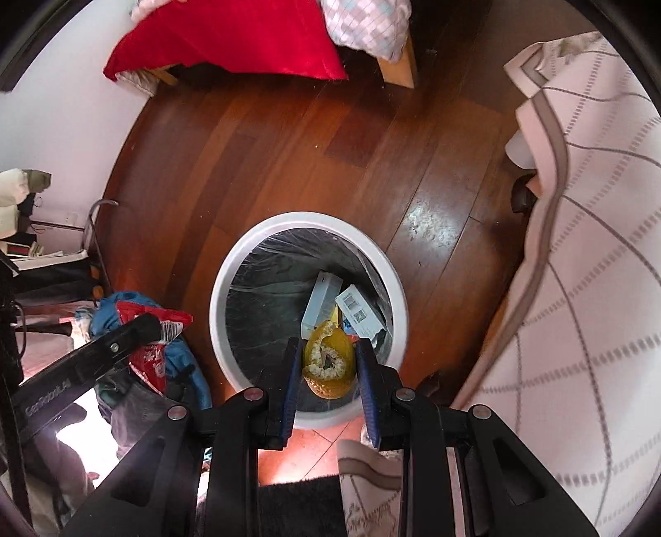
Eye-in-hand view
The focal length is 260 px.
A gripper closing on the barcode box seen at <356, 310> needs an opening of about 1.8 inches.
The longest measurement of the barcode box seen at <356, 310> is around 3.8 inches.
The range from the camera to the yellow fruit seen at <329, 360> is 4.4 inches.
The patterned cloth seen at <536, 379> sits 4.2 inches from the camera.
